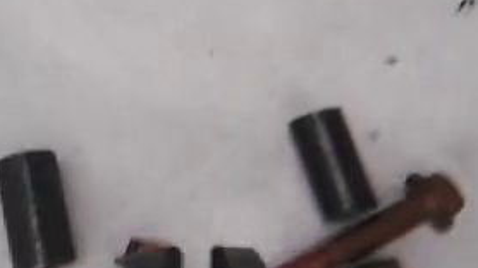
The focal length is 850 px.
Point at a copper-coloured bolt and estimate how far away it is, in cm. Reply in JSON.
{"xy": [432, 201], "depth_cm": 23.2}
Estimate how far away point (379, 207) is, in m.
0.242
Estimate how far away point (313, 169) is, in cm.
23.7
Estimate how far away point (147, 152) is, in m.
0.237
